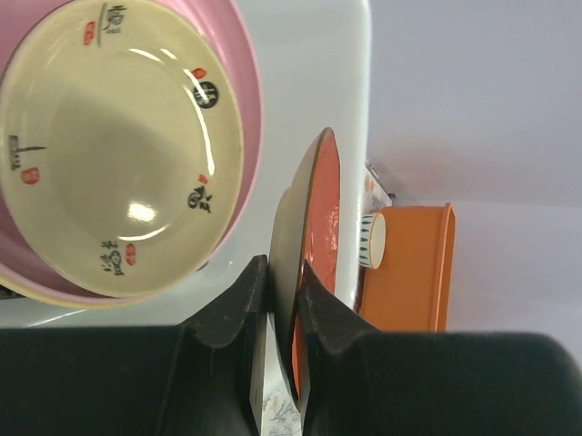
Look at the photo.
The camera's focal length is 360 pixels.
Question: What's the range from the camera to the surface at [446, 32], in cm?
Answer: ~38 centimeters

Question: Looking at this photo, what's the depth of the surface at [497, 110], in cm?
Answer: ~51 centimeters

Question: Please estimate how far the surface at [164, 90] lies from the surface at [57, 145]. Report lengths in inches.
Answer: ~3 inches

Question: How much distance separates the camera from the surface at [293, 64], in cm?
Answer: ~33 centimeters

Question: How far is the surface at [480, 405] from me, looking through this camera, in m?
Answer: ~0.03 meters

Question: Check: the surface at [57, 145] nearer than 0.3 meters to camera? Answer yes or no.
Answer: yes

